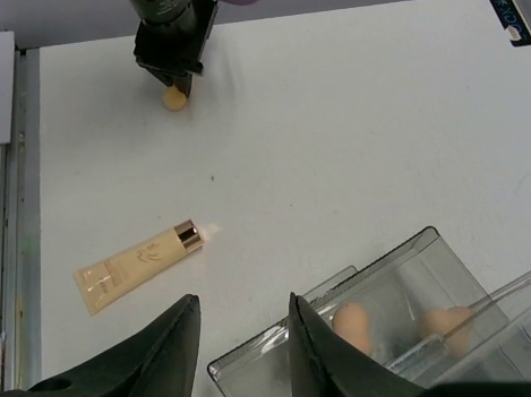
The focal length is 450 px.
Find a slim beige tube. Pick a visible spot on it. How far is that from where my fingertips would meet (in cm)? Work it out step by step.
Where the fingertips would meet: pixel (244, 304), depth ≈ 14.9 cm
Slim beige tube: pixel (105, 282), depth ≈ 48.1 cm
Ahead = object depth - fingertip depth = 48.1 - 14.9 = 33.2 cm
Right of the fingertips ≈ -16.4 cm
Down from the fingertips ≈ 1.3 cm
Distance = sqrt(ahead^2 + right^2 + down^2) = sqrt(33.2^2 + (-16.4)^2 + 1.3^2) = 37.1 cm
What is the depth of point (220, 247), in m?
0.51
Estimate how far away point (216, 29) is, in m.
0.63
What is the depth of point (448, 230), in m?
0.52
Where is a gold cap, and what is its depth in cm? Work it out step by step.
Location: (186, 231)
Opposite edges: (182, 222), (196, 249)
Size in pixels = sqrt((196 - 182)^2 + (249 - 222)^2) = 30 px
Physical size ≈ 3.2 cm
Depth = focal length * physical size / size in pixels = 450 * 3.2 / 30 = 48.0 cm
